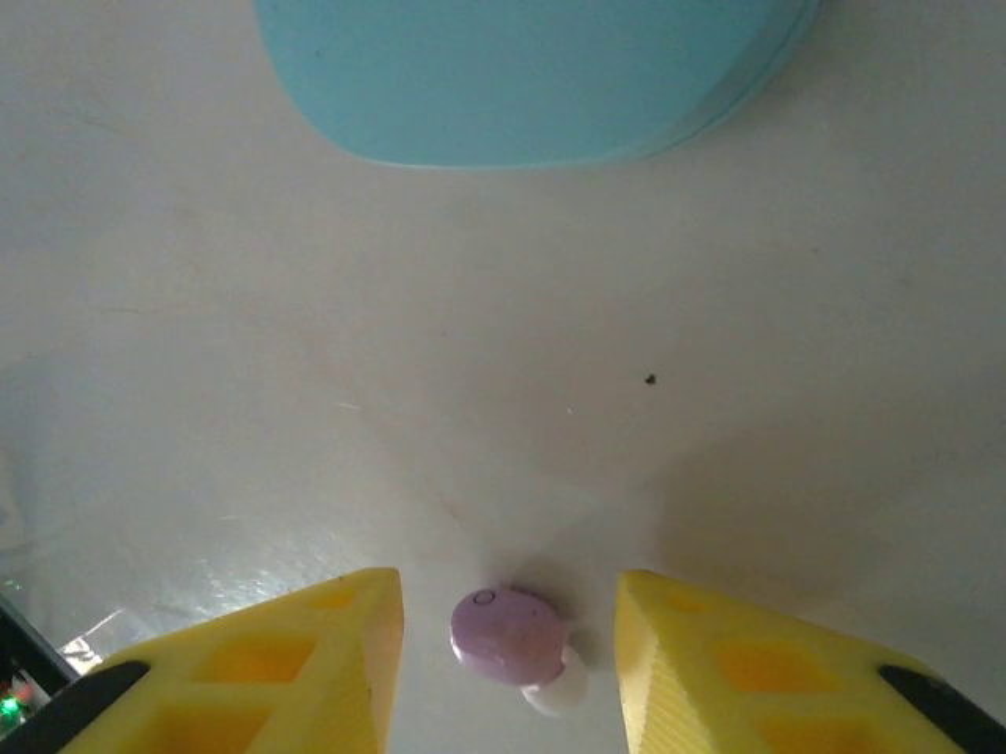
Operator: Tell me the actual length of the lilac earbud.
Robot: 3 cm
